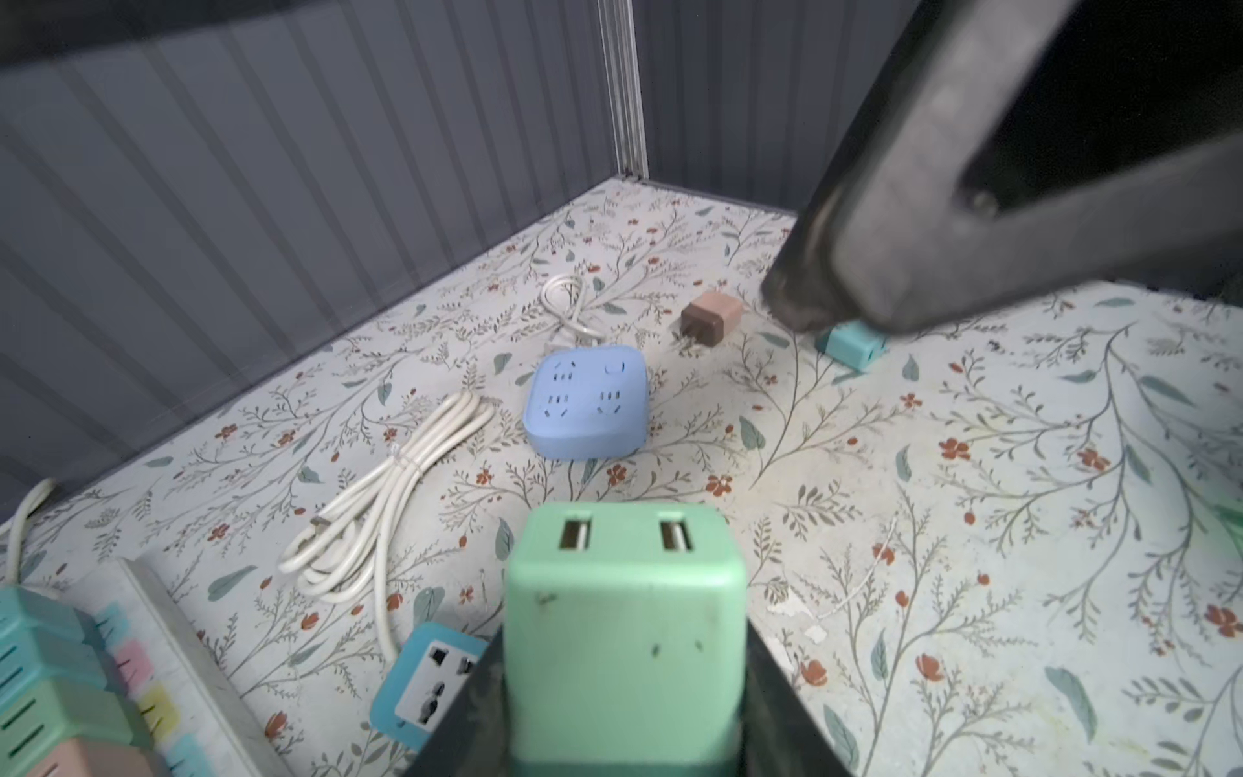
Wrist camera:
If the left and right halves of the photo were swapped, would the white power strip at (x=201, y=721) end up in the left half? no
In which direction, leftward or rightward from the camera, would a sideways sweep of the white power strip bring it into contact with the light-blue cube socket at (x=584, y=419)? rightward
